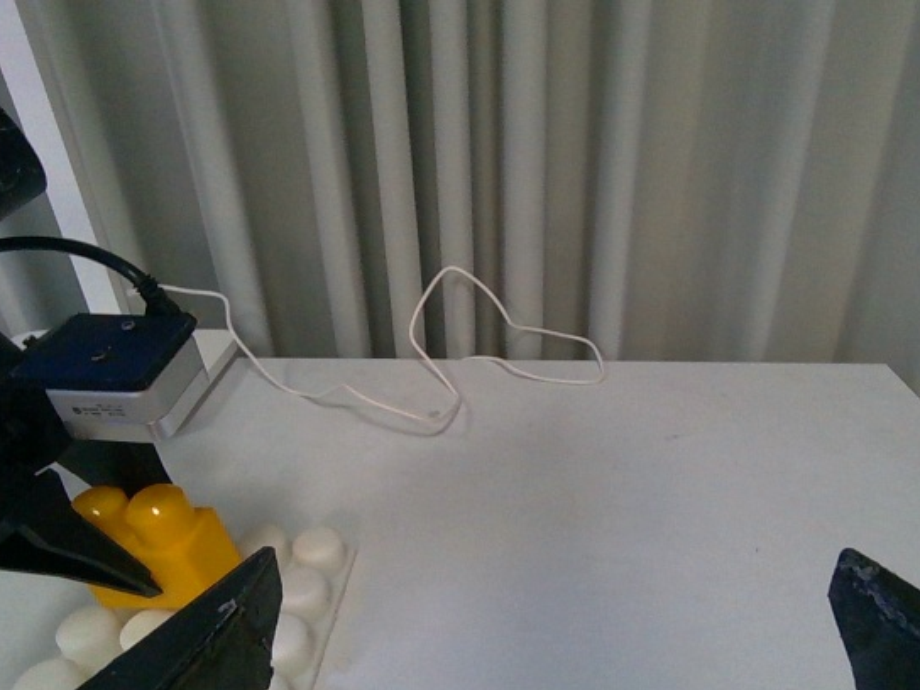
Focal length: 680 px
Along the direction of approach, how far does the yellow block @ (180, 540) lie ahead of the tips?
About 14.8 cm
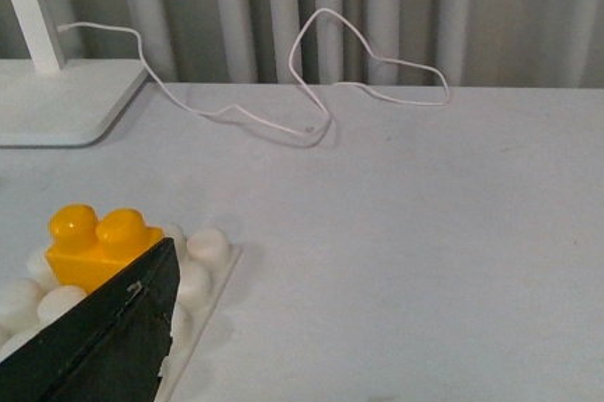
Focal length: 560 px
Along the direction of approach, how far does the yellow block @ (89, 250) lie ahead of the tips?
About 15.5 cm
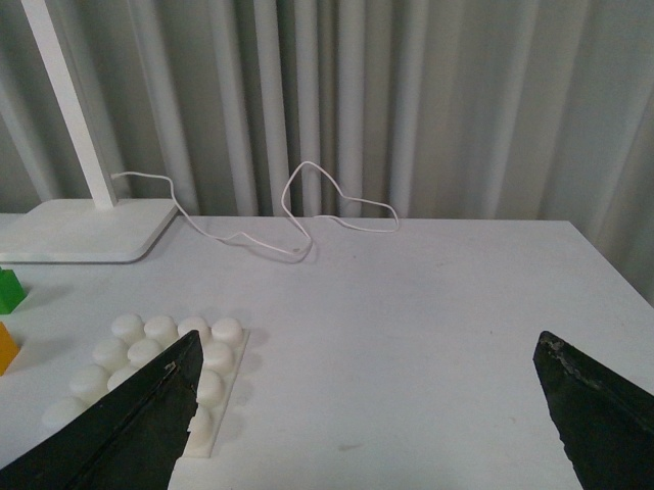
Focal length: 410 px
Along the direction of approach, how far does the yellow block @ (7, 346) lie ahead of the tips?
About 19.0 cm
